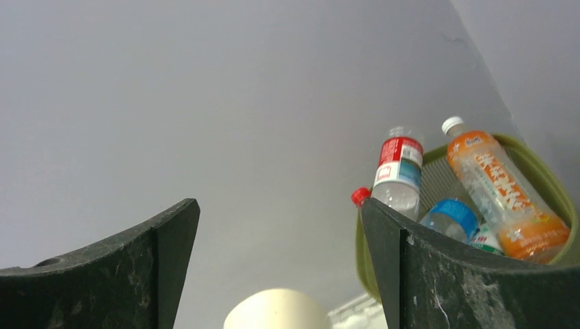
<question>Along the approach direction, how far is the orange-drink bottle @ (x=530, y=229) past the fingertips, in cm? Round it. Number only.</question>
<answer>6</answer>
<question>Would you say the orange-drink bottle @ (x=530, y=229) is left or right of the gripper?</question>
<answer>right</answer>
